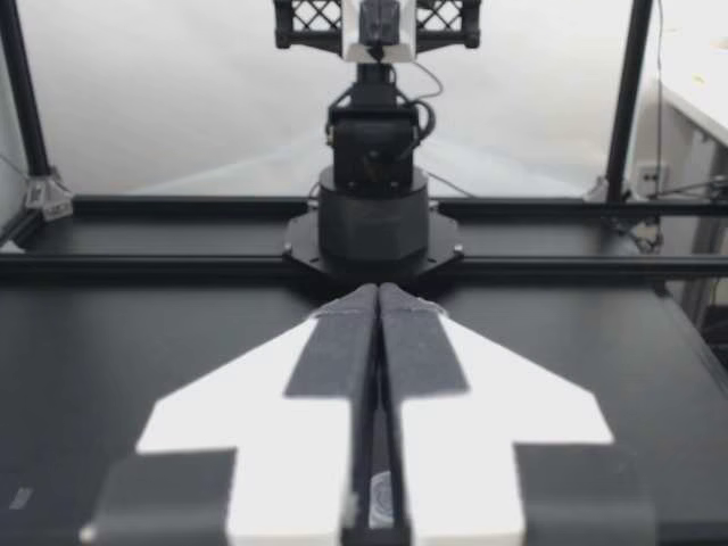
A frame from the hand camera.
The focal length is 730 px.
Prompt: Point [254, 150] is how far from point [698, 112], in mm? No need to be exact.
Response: Around 656 mm

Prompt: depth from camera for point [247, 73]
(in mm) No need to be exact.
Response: Around 1013 mm

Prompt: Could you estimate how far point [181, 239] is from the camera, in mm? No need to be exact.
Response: Around 878 mm

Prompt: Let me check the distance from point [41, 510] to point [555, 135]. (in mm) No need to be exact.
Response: Around 806 mm

